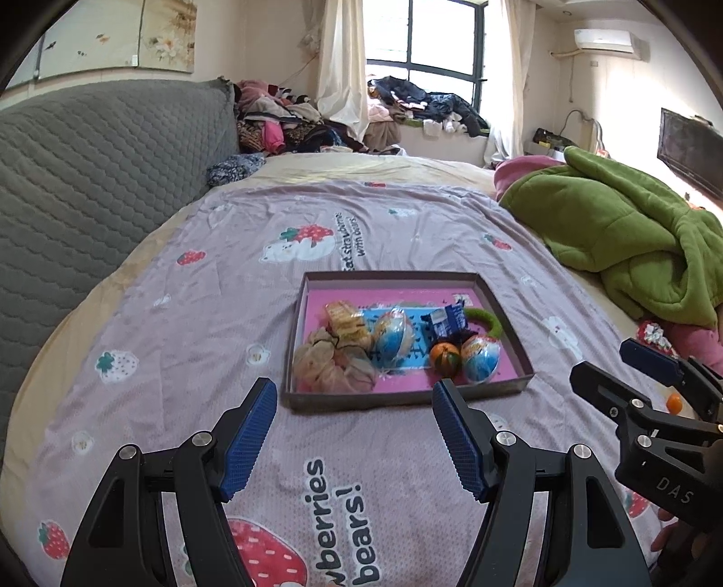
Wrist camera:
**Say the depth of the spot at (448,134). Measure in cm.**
229.7 centimetres

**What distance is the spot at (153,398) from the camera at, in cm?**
26.9 centimetres

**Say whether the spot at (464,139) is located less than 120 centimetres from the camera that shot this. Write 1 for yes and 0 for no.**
0

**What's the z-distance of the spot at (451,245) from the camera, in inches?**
22.6 inches

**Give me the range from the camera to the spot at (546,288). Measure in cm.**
47.5 centimetres

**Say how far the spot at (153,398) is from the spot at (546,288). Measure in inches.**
27.2 inches

